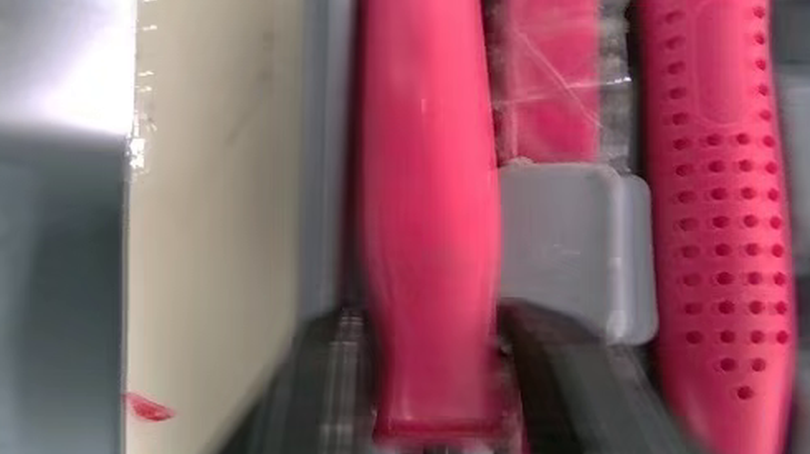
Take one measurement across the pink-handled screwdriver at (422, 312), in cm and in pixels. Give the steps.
True size ~ 1.8 cm
Edge pixels: (371, 312), (493, 312)
Size in the image = 493 - 371 = 122 px
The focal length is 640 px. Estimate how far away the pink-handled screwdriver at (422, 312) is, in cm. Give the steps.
Depth = focal length * true size / size in the image = 640 * 1.8 / 122 = 9.4 cm
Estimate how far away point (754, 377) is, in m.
0.095
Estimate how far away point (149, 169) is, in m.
0.123
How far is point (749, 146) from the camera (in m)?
0.098
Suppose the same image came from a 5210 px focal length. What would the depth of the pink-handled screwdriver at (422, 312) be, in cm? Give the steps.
Depth = focal length * true size / size in the image = 5210 * 1.8 / 122 = 76.9 cm
